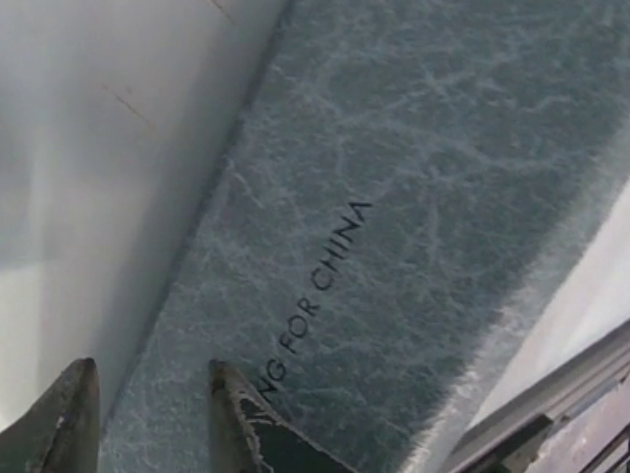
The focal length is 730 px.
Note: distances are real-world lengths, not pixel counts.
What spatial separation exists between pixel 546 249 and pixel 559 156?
0.01 m

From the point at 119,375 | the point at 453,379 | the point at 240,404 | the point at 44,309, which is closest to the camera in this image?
the point at 240,404

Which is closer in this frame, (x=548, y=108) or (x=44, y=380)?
(x=548, y=108)

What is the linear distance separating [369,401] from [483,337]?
0.03 meters

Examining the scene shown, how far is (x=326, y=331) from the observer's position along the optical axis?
14.7cm

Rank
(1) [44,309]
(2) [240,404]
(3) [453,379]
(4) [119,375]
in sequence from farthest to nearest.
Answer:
(4) [119,375], (1) [44,309], (3) [453,379], (2) [240,404]

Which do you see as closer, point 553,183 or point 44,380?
point 553,183

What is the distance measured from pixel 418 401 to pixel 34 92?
9.2 cm

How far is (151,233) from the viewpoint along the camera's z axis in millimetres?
176

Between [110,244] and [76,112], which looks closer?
[76,112]

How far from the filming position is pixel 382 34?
0.471 ft

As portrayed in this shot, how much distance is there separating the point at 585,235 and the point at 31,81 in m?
0.10

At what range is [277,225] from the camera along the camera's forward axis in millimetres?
153

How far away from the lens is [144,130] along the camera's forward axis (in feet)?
0.52

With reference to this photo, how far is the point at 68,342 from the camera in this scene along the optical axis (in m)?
0.17

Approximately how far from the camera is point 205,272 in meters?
0.17

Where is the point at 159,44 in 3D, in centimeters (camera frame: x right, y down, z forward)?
(-3.3, -4.0, 15.1)

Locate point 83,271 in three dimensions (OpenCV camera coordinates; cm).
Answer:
(-5.4, 0.8, 16.4)

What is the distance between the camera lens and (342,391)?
14.5cm

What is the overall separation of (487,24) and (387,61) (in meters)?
0.02

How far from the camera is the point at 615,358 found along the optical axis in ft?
2.32

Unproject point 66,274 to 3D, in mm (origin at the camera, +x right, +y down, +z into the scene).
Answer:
(-57, 9, 161)
